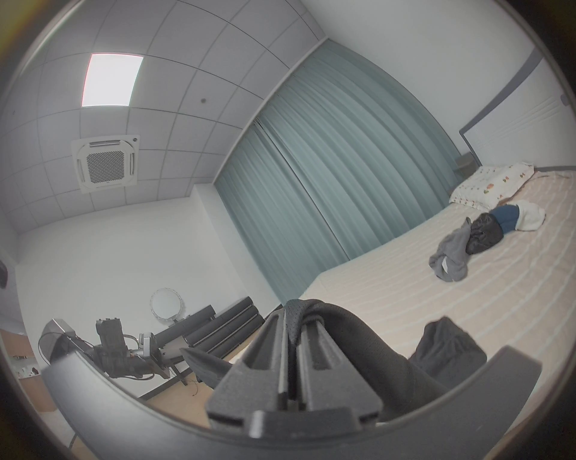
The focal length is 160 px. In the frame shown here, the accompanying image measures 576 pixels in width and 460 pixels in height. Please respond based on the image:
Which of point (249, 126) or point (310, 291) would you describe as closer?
point (310, 291)

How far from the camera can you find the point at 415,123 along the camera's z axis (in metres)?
1.099

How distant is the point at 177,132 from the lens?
163.2 centimetres

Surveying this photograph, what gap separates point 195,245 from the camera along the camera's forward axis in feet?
8.612

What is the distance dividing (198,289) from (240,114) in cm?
287.0

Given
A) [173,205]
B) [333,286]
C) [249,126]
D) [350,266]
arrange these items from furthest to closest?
1. [173,205]
2. [249,126]
3. [350,266]
4. [333,286]

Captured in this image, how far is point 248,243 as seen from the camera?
9.351 ft

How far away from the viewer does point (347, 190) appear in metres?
1.681

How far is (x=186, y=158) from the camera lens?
6.981ft

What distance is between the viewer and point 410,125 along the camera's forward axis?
3.702 ft

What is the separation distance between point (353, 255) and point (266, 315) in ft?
5.811

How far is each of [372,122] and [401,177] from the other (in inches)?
26.23

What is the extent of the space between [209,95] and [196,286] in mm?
2814

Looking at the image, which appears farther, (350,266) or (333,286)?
(350,266)

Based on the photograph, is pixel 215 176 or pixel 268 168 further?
pixel 215 176

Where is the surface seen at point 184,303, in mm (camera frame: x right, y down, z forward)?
(-1607, 1150, 2022)

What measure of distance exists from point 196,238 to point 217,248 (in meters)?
0.500

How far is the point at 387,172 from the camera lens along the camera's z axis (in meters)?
1.397

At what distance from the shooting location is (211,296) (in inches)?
93.13

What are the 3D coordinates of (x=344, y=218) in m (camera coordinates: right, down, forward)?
(0.672, -0.138, 1.772)

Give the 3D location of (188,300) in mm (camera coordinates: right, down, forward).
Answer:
(-1571, 1117, 2079)

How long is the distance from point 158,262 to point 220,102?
101.84 inches

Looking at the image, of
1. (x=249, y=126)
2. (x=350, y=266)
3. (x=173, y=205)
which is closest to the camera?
(x=350, y=266)
